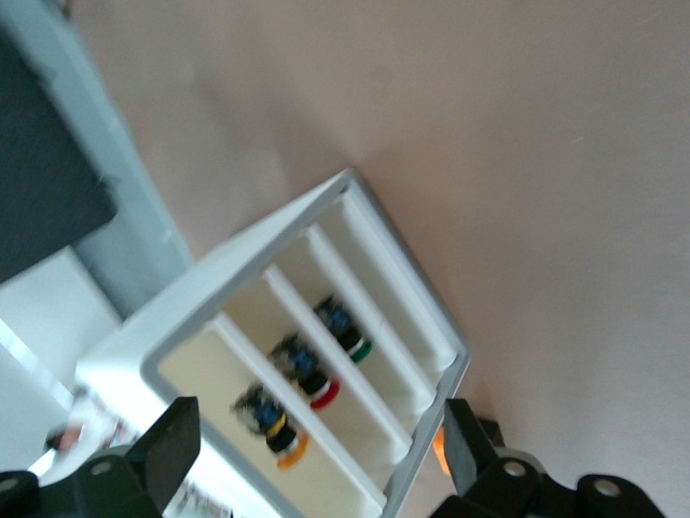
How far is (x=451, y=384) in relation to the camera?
1.628ft

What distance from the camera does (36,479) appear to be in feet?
0.335

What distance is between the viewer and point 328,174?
48.7cm

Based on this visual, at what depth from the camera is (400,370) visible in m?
0.484

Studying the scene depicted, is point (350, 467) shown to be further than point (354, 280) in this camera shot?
No

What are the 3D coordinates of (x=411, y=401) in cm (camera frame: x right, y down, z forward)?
(7.5, 16.5, 49.6)

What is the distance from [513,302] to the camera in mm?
449

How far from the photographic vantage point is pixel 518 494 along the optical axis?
0.095 meters

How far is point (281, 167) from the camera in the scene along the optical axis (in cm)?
52.5

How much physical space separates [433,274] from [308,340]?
0.168 meters

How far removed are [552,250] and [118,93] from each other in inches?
25.12

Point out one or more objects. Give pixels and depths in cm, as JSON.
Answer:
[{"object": "red-capped button", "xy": [307, 377], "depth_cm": 43.5}, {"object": "green-capped button", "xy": [345, 331], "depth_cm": 47.9}]

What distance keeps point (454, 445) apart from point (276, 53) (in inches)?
16.38

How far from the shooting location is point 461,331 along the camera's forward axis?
20.51 inches

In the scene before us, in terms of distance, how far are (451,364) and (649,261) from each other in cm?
24.8

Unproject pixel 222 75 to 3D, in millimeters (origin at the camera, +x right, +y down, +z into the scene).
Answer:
(-147, -220, 486)

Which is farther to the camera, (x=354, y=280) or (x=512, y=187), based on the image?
(x=354, y=280)

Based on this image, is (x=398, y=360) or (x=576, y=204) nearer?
(x=576, y=204)
